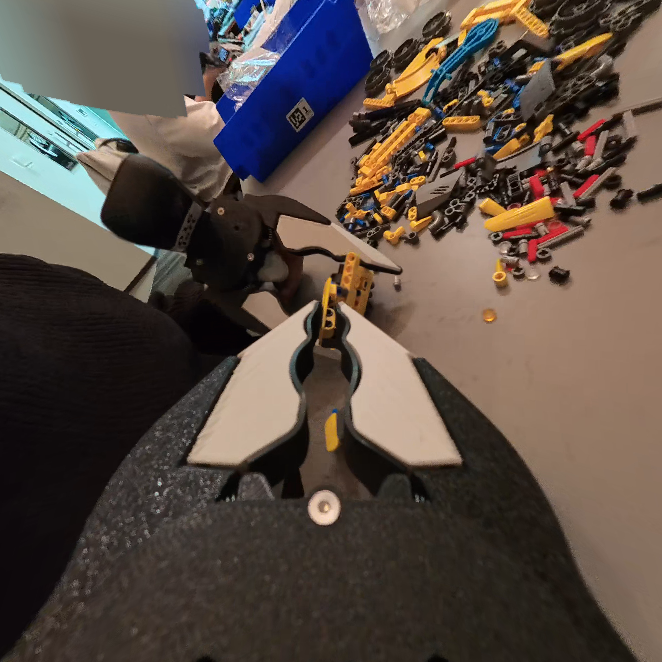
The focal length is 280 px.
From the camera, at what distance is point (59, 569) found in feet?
0.525

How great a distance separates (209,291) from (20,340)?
0.136 metres

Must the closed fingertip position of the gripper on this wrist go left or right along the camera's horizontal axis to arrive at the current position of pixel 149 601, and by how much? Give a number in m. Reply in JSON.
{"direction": "left", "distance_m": 0.027}

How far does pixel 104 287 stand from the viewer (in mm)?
299

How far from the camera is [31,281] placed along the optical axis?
0.813 ft

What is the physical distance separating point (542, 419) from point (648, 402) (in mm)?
41

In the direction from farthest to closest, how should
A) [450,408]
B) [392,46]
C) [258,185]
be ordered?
1. [258,185]
2. [392,46]
3. [450,408]

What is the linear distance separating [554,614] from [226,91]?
761 millimetres

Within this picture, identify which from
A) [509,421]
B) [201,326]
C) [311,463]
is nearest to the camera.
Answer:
[509,421]

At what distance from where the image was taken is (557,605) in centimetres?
4.1

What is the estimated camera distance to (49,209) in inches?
113.53

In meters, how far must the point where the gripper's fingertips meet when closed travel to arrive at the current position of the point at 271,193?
0.416

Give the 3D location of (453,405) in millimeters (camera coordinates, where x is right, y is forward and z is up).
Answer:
(34, 78, -21)

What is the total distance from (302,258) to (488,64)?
0.852ft

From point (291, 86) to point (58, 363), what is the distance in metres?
0.478

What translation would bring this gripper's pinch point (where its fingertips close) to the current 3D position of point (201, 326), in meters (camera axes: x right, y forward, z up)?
(-0.162, 0.196, -0.009)

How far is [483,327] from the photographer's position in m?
0.183

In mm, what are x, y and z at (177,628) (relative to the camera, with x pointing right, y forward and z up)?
(-21, 39, -42)

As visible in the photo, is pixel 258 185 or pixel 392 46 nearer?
pixel 392 46

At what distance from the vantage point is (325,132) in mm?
452

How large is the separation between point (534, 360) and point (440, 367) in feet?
0.172

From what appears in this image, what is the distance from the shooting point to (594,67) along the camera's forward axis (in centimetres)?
20.6

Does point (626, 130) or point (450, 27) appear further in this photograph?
point (450, 27)

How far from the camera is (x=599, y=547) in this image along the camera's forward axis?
4.66 inches

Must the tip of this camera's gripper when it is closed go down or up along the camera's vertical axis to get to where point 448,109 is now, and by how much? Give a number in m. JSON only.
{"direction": "up", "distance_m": 0.209}

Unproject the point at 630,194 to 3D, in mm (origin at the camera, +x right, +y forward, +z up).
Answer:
(170, 158, 77)

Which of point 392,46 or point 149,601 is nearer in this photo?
point 149,601
